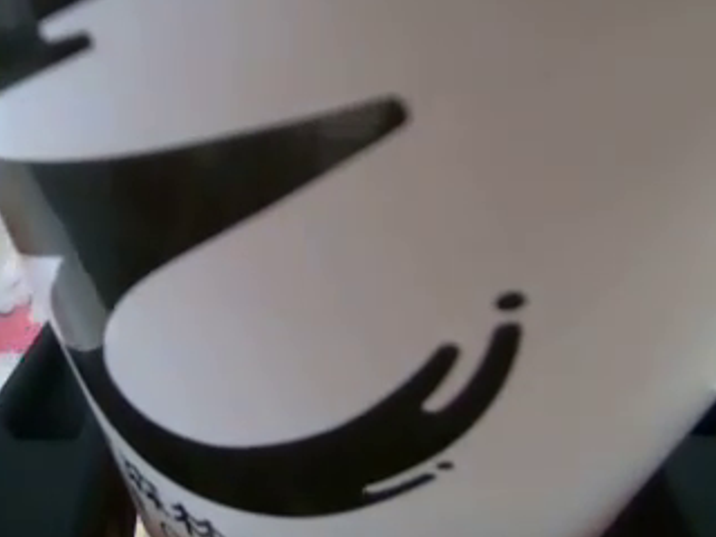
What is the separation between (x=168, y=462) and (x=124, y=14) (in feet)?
0.138

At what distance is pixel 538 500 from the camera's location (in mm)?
69

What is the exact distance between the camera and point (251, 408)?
0.199 feet

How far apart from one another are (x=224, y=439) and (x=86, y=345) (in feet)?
0.049

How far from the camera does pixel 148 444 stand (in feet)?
0.224

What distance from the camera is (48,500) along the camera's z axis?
72 mm

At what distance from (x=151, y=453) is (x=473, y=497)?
30 millimetres

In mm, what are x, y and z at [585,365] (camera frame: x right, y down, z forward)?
(17, 7, 58)

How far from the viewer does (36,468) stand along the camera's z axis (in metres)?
0.075

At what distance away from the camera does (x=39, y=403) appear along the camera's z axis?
3.32 inches

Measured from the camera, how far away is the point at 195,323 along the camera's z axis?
57mm

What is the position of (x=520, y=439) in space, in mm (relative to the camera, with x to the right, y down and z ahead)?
(13, 14, 62)

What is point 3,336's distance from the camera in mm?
448

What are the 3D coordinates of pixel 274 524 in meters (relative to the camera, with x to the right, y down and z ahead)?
(-0.008, 0.024, 0.069)

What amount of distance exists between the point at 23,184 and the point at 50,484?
0.035 metres

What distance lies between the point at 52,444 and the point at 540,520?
2.00 inches

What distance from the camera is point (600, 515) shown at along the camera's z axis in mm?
75
